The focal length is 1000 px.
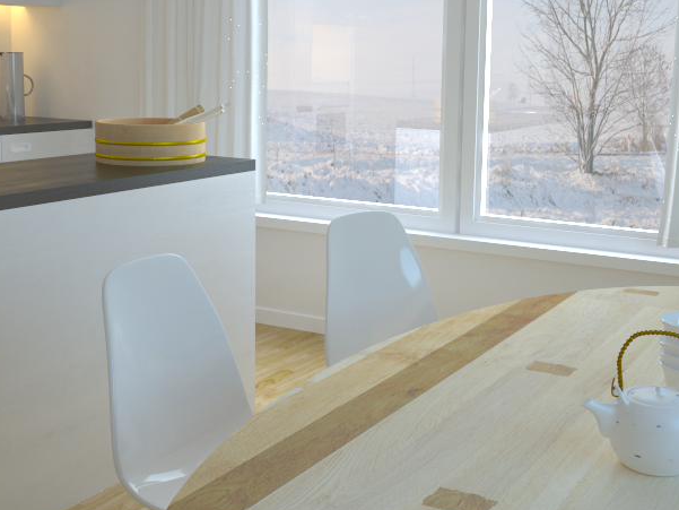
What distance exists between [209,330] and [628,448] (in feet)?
3.55

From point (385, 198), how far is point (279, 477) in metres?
3.24

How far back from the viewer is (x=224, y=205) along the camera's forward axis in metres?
3.51

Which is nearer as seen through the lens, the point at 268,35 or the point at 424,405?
the point at 424,405

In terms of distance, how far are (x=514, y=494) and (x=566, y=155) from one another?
294cm

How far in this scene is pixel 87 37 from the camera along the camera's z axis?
5.33m

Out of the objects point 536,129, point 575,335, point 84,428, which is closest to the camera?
point 575,335

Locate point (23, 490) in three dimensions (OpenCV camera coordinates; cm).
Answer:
(-87, 65, 288)

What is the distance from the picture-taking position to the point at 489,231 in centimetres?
439

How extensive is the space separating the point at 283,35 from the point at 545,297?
266 cm

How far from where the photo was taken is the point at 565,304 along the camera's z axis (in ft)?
8.18

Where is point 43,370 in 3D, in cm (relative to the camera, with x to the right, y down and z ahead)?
(-83, 32, 289)

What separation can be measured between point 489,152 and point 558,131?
1.08ft

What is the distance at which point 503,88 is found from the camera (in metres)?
4.27

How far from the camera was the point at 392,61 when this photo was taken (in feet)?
14.9

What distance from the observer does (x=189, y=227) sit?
11.0ft

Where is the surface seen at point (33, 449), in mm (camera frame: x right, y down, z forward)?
(-851, 538, 2894)

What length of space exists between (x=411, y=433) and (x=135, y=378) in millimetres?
691

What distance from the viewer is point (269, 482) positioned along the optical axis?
147 centimetres

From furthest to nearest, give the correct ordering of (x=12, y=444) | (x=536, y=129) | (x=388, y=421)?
(x=536, y=129), (x=12, y=444), (x=388, y=421)

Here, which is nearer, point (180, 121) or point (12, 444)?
point (12, 444)

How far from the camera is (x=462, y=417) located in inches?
67.8

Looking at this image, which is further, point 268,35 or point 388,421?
point 268,35
